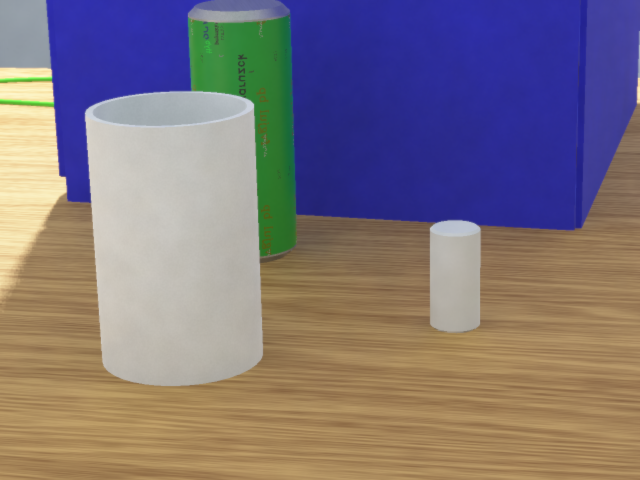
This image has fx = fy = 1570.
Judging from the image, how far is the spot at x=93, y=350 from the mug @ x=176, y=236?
Just about 0.092 m.
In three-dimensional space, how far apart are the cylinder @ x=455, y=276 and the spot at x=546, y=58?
0.188 m or so.
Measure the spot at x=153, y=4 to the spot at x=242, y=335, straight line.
About 0.294 m, straight-line.
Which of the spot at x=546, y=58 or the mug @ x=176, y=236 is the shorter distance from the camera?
The mug @ x=176, y=236 is nearer.
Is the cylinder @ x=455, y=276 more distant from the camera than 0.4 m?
yes
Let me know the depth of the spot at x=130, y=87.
Maybe 0.923 m.
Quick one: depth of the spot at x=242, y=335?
About 0.677 m from the camera.
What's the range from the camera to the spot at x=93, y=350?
Maybe 0.712 m.
